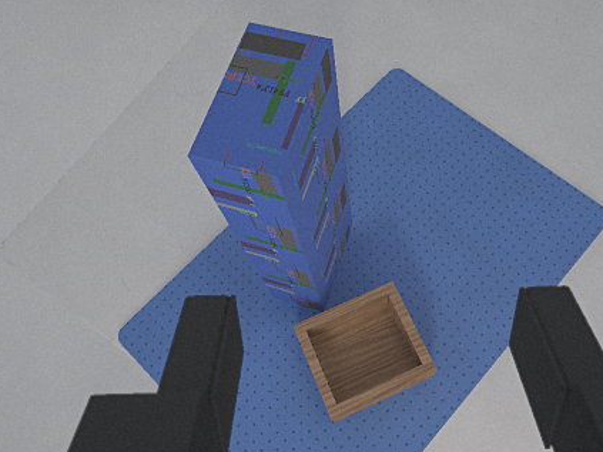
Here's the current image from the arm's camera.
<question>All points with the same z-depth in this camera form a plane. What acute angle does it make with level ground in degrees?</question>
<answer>approx. 24 degrees</answer>
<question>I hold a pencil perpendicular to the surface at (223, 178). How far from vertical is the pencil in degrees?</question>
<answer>approx. 90 degrees</answer>
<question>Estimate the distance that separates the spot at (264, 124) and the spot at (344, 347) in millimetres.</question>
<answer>approx. 244 mm</answer>
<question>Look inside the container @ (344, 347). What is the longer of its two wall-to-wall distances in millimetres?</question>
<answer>approx. 69 mm</answer>
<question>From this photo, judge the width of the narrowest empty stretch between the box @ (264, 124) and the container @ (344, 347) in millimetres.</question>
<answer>approx. 9 mm</answer>
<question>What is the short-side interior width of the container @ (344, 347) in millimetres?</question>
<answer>approx. 58 mm</answer>
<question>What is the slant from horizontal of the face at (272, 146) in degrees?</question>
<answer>approx. 0 degrees</answer>
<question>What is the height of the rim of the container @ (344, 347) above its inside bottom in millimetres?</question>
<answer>approx. 28 mm</answer>
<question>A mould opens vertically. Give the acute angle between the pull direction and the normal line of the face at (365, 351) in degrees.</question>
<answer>approx. 0 degrees</answer>
